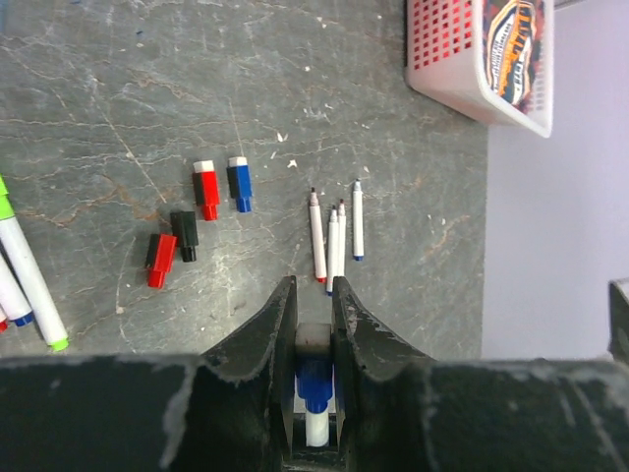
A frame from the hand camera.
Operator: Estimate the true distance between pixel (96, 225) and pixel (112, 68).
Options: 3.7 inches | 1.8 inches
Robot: 3.7 inches
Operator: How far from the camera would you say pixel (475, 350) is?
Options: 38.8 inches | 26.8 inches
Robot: 26.8 inches
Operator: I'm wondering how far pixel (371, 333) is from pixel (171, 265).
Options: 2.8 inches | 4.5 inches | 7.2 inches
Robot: 7.2 inches
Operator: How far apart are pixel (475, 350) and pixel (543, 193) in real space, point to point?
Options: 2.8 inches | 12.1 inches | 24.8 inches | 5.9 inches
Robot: 12.1 inches
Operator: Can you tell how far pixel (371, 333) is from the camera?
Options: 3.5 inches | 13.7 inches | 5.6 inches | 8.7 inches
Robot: 3.5 inches
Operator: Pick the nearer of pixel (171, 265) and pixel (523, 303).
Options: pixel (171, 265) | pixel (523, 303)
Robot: pixel (171, 265)
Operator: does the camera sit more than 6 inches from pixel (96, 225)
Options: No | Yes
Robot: Yes
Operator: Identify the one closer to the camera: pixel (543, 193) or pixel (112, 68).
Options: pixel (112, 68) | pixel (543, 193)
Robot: pixel (112, 68)
